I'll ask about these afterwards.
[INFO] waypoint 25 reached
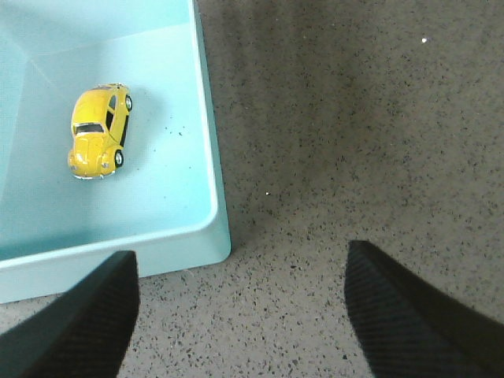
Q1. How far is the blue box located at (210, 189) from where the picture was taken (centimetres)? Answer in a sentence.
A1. The camera is separated from the blue box located at (210, 189) by 23.7 cm.

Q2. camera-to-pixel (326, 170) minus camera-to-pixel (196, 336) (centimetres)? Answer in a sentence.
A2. The depth of pixel (326, 170) minus the depth of pixel (196, 336) comes out to 5.0 cm.

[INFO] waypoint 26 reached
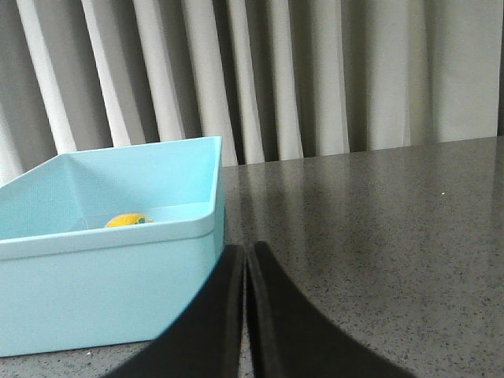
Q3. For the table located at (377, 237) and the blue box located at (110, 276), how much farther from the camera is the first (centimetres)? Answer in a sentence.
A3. The depth of the table located at (377, 237) minus the depth of the blue box located at (110, 276) comes out to 14.7 cm.

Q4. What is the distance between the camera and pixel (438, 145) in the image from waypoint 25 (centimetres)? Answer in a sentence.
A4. Along the camera's viewing axis, pixel (438, 145) in the image from waypoint 25 is 34.3 cm out.

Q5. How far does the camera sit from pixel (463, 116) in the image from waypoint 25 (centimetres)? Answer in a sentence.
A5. From the look of it, pixel (463, 116) in the image from waypoint 25 is 35.2 cm from the camera.

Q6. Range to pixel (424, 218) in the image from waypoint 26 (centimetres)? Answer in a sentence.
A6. The camera sees pixel (424, 218) in the image from waypoint 26 at a depth of 45.5 cm.

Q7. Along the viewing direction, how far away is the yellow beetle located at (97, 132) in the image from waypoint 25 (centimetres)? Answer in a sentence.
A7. In camera coordinates, the yellow beetle located at (97, 132) in the image from waypoint 25 has a depth of 36.3 cm.

